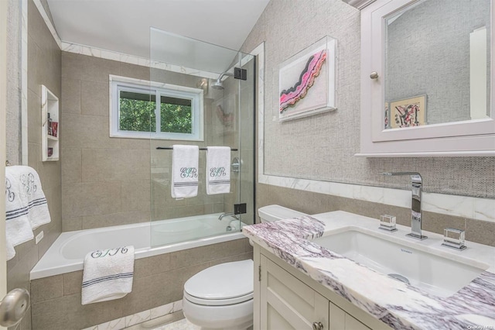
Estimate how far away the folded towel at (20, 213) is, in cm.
88.6
